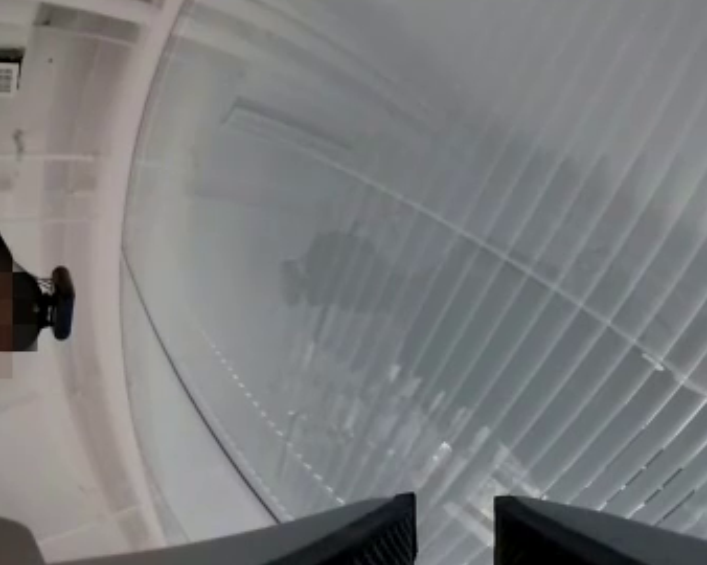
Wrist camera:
Operator: For this image, determine the depth of the blinds near (676, 220). Answer in centimetres. Reply in plain English.
Robot: Roughly 12.2cm from the viewpoint.
Operator: closer one? the surface at (551, 141) / the surface at (442, 383)
Reply in plain English.
Robot: The surface at (551, 141) is the nearer one.
Operator: What's the range from the camera to the surface at (166, 254)? Answer in centimetres. Reply in plain English.
Robot: Depth: 64.3cm.
Operator: What distance is there between the surface at (166, 254) and the blinds near (676, 220)? Answer in centimetres. Reply in plain English.
Robot: About 76.4cm, straight-line.
Operator: Which is further off, the surface at (229, 74) or the surface at (601, 222)? Reply in plain English.
Robot: The surface at (229, 74) is further away.
Operator: How far does the surface at (206, 227) lie from the point of view of this shot? Answer in centimetres. Reply in plain English.
Robot: I'd estimate 50.1cm.
